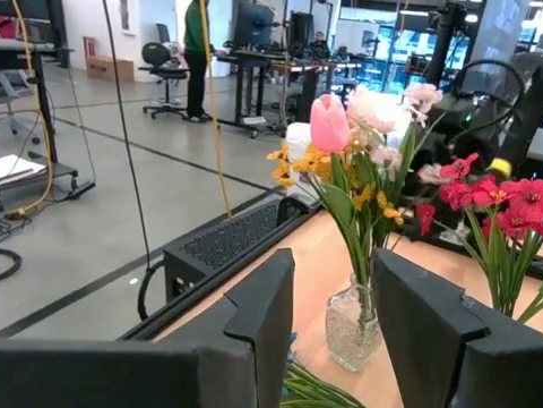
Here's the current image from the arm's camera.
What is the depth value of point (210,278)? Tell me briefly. About 0.60 m from the camera.
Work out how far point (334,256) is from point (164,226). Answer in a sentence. It's about 2.08 m.
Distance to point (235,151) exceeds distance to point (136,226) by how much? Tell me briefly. 1.72 m, approximately.
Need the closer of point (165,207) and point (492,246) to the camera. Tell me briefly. Closer: point (492,246)
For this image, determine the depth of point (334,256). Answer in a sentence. Point (334,256) sits about 0.72 m away.
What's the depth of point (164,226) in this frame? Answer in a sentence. Point (164,226) sits about 2.62 m away.
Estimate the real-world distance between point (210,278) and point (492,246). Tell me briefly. Around 0.41 m, point to point.
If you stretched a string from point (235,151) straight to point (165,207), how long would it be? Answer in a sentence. It comes to 1.62 m.
